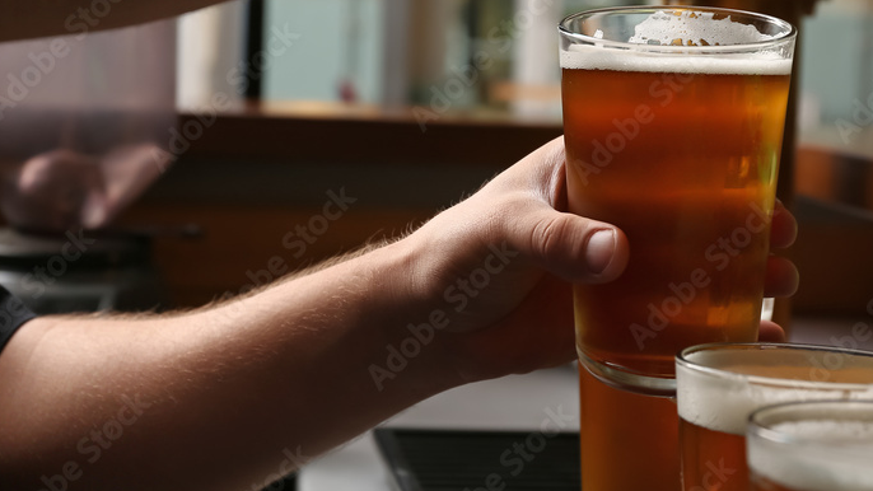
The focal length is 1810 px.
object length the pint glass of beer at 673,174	16.0 centimeters
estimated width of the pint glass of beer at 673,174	8.5 centimeters
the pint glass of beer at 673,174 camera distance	75.6 centimeters
